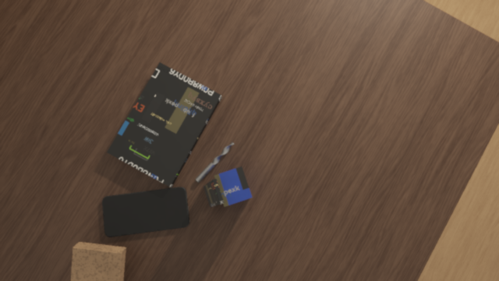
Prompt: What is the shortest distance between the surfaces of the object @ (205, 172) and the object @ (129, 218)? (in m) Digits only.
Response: 0.024

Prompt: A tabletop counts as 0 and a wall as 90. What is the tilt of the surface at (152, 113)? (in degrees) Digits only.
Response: 0

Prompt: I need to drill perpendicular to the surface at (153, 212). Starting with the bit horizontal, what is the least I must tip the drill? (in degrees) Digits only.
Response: 90

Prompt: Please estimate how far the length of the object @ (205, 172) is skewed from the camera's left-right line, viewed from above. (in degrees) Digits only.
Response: 47

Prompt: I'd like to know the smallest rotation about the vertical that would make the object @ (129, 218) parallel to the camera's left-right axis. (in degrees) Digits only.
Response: 7

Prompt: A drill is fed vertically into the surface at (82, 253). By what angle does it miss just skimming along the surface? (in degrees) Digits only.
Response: 76

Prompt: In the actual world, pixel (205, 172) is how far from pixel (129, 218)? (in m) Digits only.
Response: 0.159

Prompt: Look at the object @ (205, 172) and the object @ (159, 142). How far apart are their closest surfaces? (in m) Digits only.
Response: 0.031

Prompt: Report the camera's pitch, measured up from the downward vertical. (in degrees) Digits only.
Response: 7

